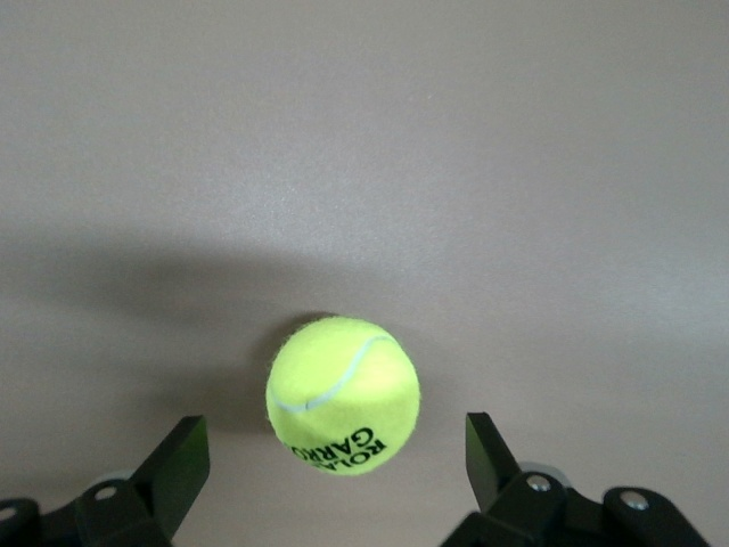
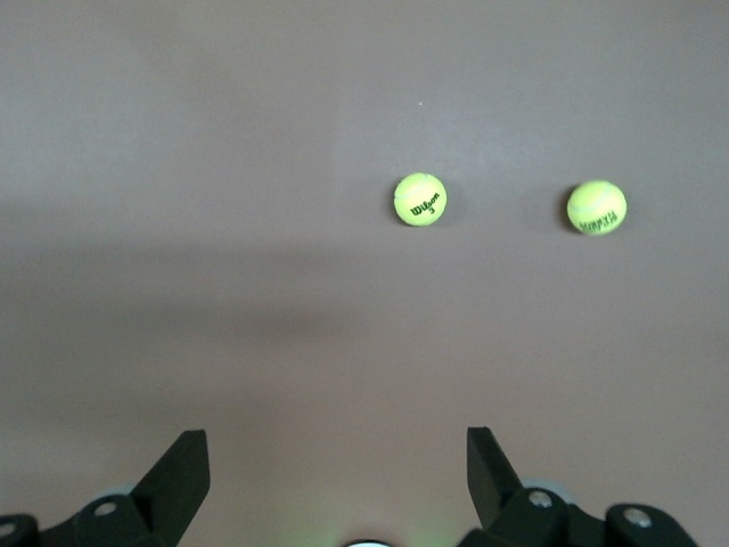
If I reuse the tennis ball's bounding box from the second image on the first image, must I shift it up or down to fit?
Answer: Down.
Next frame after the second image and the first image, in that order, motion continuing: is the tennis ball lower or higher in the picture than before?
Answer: Lower.
